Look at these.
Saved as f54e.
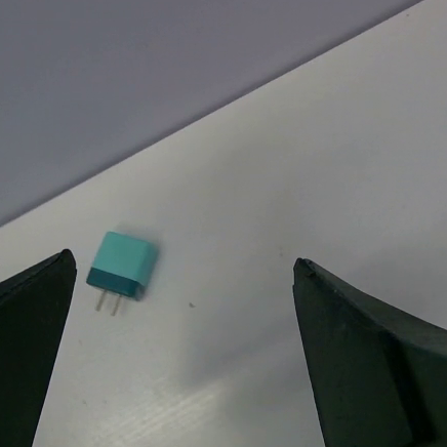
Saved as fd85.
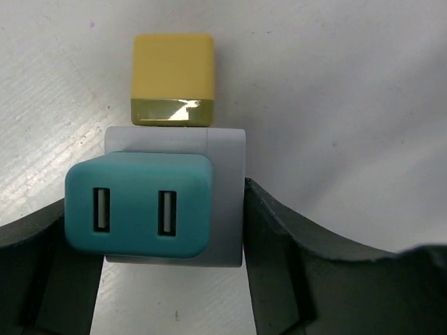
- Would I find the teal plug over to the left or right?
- Left
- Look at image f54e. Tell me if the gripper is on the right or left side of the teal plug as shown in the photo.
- Right
